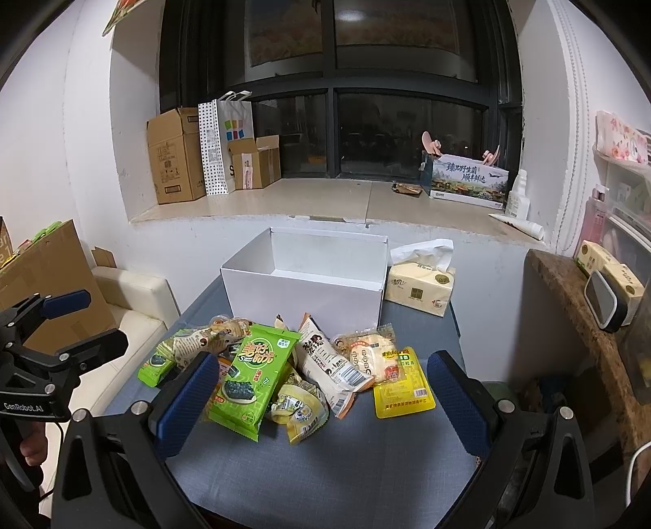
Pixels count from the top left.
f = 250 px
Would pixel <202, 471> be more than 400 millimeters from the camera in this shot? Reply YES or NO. NO
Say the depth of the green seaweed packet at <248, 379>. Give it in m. 0.287
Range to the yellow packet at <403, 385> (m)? 0.334
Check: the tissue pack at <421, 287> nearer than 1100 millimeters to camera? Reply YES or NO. YES
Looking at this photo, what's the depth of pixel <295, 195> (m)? 0.818
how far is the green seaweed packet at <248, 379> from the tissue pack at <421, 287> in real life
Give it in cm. 35.6
